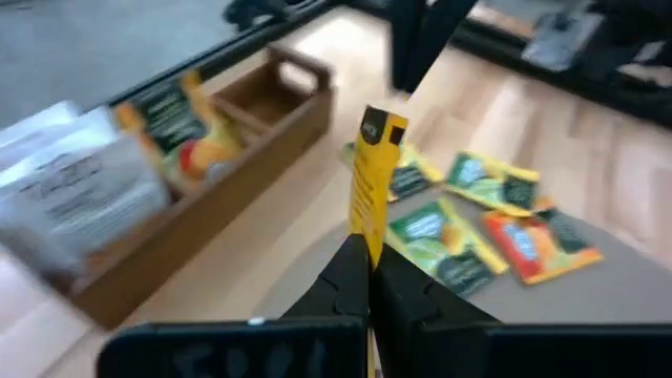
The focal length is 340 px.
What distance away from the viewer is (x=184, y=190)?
0.220 metres

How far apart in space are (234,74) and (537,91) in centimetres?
36.9

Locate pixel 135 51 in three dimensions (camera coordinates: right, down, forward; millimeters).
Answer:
(-1155, -797, 1916)

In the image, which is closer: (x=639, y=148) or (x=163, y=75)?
(x=163, y=75)

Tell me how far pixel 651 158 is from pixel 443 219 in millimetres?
275

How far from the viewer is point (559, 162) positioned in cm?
34.3

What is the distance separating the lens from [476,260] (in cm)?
25.5

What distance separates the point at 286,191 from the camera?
282 mm

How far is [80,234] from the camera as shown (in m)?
0.184

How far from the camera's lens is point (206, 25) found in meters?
2.179

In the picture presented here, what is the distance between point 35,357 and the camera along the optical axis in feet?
0.613

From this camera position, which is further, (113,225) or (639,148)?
(639,148)

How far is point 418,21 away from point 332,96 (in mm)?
185

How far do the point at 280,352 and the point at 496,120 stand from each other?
1.311 feet

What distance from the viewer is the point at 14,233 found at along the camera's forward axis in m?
0.167

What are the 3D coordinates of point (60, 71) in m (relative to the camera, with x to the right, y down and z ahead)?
(-1.438, -0.620, 1.735)

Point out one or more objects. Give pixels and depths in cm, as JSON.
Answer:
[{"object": "wooden box", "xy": [226, 142], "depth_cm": 26.5}]

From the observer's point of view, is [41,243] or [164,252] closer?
[41,243]
